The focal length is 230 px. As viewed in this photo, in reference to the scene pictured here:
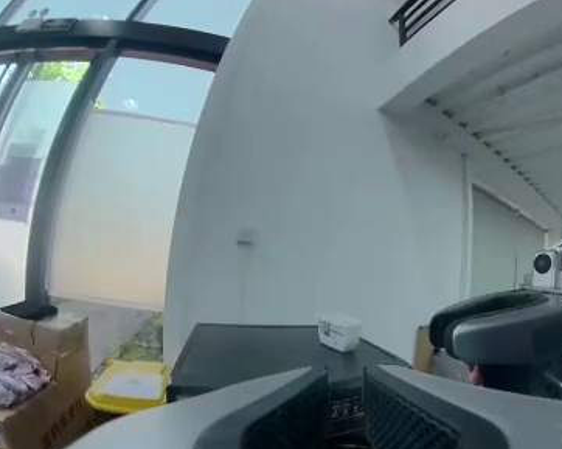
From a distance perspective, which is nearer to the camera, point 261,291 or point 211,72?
point 261,291

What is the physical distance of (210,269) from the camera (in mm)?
1186

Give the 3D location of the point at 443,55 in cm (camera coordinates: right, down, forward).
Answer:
(88.0, -105.5, 103.2)

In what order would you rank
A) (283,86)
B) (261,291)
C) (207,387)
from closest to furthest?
(207,387)
(261,291)
(283,86)

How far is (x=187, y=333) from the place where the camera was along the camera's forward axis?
3.590 feet

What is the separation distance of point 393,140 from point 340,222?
2.737 ft

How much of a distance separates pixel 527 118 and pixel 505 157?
2.729ft

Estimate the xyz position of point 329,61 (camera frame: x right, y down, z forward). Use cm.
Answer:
(30.2, -122.1, 156.3)

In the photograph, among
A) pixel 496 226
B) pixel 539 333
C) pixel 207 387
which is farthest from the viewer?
pixel 496 226

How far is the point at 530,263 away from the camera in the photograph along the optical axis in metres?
2.462

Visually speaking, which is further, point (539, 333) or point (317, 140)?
point (317, 140)

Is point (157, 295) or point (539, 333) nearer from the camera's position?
point (539, 333)

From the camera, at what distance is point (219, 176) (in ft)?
4.155

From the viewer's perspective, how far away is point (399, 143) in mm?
1643

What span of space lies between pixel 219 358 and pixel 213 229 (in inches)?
30.30

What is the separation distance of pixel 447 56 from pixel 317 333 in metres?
1.642

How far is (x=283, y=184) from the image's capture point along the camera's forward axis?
134.8cm

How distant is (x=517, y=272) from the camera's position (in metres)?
2.293

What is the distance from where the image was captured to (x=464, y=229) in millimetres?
1759

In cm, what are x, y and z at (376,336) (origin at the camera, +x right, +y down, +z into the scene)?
(62.5, 76.1, 137.4)

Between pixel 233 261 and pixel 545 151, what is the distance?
3.206 m

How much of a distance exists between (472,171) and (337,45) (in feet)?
5.995

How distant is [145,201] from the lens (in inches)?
56.59
